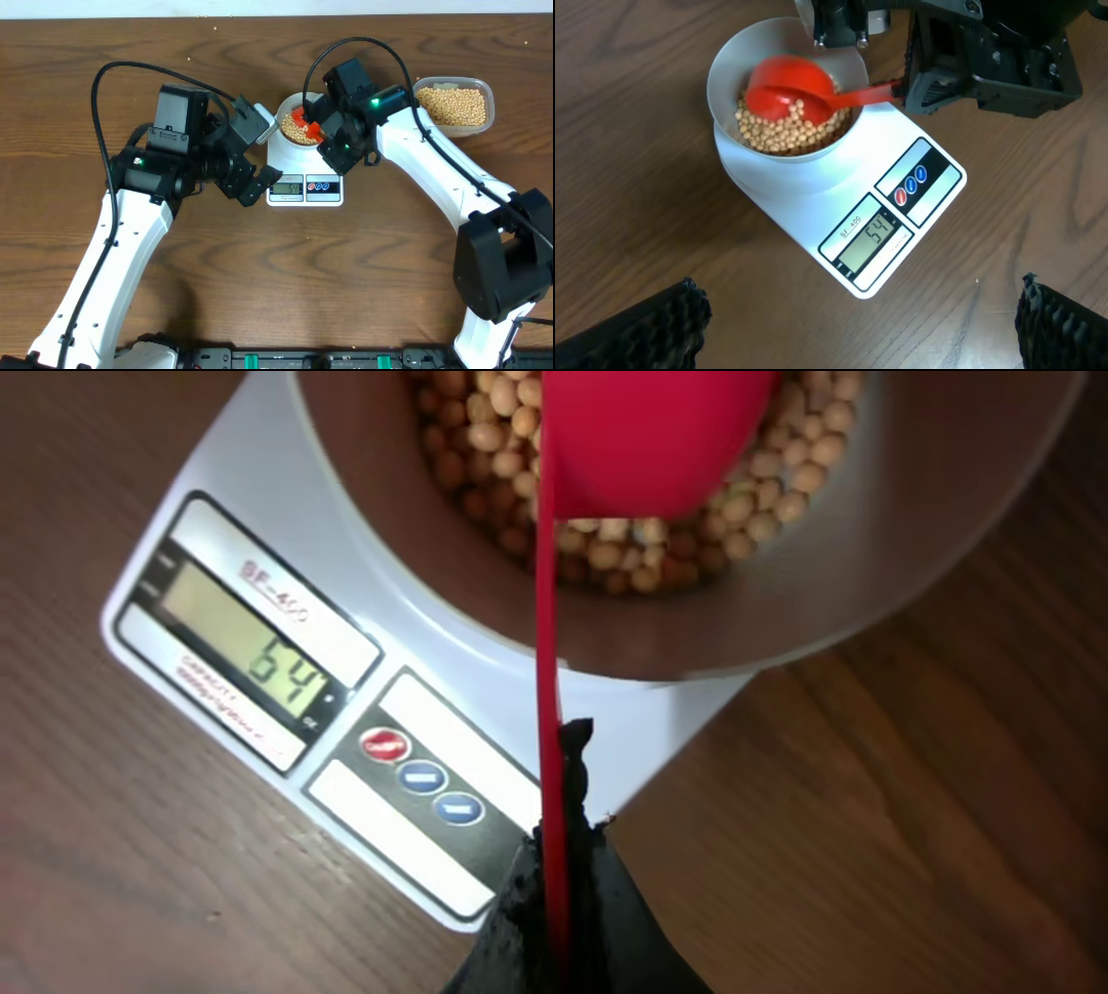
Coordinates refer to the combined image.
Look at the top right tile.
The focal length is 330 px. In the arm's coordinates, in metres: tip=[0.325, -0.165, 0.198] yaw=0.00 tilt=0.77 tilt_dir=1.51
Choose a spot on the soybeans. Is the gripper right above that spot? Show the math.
Soybeans: at (785, 130)
Spot straight below the gripper: (846, 294)
Offset right in the picture ≈ -0.054 m
Offset up in the picture ≈ 0.127 m
Picture right, in the arm's axes = (cos(yaw), sin(yaw)) = (cos(0.00), sin(0.00)) = (1.000, 0.000)
Picture up, in the arm's axes = (-sin(yaw), cos(yaw)) = (0.000, 1.000)
Move = offset right · picture right + offset up · picture up = -0.054 · (1.000, 0.000) + 0.127 · (0.000, 1.000) = (-0.054, 0.127) m
Goal = tip + move = (0.325, -0.165) + (-0.054, 0.127) = (0.271, -0.038) m
Distance to move = √((-0.054)² + 0.127²) = 0.138 m
Lined up (within 0.02 m)? 0.138 ≥ 0.02, so no
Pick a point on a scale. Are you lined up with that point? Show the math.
Scale: at (840, 189)
Spot straight below the gripper: (846, 294)
Offset right in the picture ≈ -0.008 m
Offset up in the picture ≈ 0.087 m
Picture right, in the arm's axes = (cos(yaw), sin(yaw)) = (cos(0.00), sin(0.00)) = (1.000, 0.000)
Picture up, in the arm's axes = (-sin(yaw), cos(yaw)) = (0.000, 1.000)
Move = offset right · picture right + offset up · picture up = -0.008 · (1.000, 0.000) + 0.087 · (0.000, 1.000) = (-0.008, 0.087) m
Goal = tip + move = (0.325, -0.165) + (-0.008, 0.087) = (0.317, -0.078) m
Distance to move = √((-0.008)² + 0.087²) = 0.087 m
Lined up (within 0.02 m)? 0.087 ≥ 0.02, so no
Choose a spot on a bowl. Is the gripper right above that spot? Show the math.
Bowl: at (723, 76)
Spot straight below the gripper: (846, 294)
Offset right in the picture ≈ -0.101 m
Offset up in the picture ≈ 0.161 m
Picture right, in the arm's axes = (cos(yaw), sin(yaw)) = (cos(0.00), sin(0.00)) = (1.000, 0.000)
Picture up, in the arm's axes = (-sin(yaw), cos(yaw)) = (0.000, 1.000)
Move = offset right · picture right + offset up · picture up = -0.101 · (1.000, 0.000) + 0.161 · (0.000, 1.000) = (-0.101, 0.161) m
Goal = tip + move = (0.325, -0.165) + (-0.101, 0.161) = (0.224, -0.004) m
Distance to move = √((-0.101)² + 0.161²) = 0.190 m
Lined up (within 0.02 m)? 0.190 ≥ 0.02, so no
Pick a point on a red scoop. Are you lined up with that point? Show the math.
Red scoop: at (787, 88)
Spot straight below the gripper: (846, 294)
Offset right in the picture ≈ -0.047 m
Offset up in the picture ≈ 0.140 m
Picture right, in the arm's axes = (cos(yaw), sin(yaw)) = (cos(0.00), sin(0.00)) = (1.000, 0.000)
Picture up, in the arm's axes = (-sin(yaw), cos(yaw)) = (0.000, 1.000)
Move = offset right · picture right + offset up · picture up = -0.047 · (1.000, 0.000) + 0.140 · (0.000, 1.000) = (-0.047, 0.140) m
Goal = tip + move = (0.325, -0.165) + (-0.047, 0.140) = (0.278, -0.025) m
Distance to move = √((-0.047)² + 0.140²) = 0.148 m
Lined up (within 0.02 m)? 0.148 ≥ 0.02, so no
